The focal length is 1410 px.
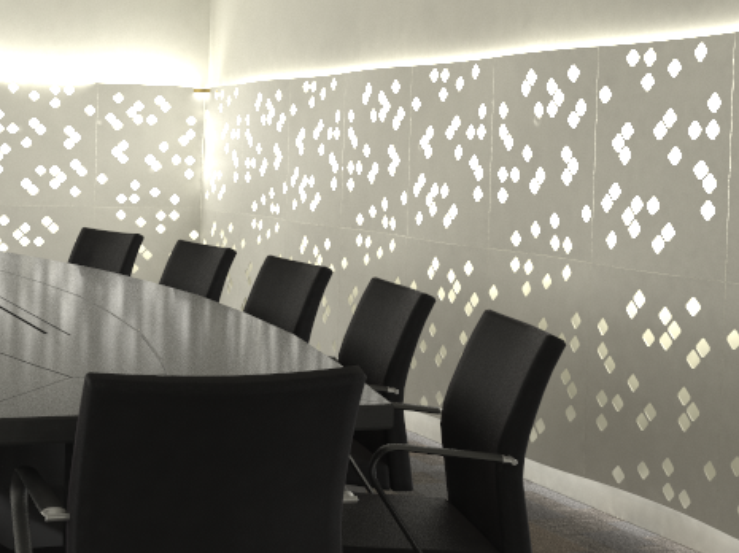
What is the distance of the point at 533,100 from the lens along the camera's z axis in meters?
4.61

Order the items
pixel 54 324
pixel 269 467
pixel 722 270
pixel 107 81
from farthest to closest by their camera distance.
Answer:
1. pixel 107 81
2. pixel 722 270
3. pixel 54 324
4. pixel 269 467

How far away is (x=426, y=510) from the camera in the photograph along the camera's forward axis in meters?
2.78

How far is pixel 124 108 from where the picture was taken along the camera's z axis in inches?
288

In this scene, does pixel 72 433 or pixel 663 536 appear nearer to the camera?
pixel 72 433

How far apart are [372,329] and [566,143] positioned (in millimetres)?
1282

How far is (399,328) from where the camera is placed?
3.26m

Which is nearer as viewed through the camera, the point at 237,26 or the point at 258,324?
the point at 258,324

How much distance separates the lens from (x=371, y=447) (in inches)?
133

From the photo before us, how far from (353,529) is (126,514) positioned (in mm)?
702

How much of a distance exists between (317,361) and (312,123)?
357 centimetres

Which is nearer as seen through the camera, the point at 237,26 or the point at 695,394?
the point at 695,394

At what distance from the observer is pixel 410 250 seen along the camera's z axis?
539 centimetres

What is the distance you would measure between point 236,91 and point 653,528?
3784 millimetres

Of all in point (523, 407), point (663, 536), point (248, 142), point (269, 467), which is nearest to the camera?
point (269, 467)

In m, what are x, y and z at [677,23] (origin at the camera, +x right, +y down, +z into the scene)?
(0.87, -0.72, 4.09)

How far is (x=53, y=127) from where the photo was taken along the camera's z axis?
7166 millimetres

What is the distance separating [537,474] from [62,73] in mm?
3740

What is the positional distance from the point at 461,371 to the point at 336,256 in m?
3.14

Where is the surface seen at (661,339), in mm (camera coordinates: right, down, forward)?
(828, 175, 4185)

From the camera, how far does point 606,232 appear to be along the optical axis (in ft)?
14.0

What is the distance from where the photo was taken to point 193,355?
9.15ft

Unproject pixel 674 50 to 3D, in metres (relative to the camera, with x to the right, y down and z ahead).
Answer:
(0.84, -0.63, 4.02)
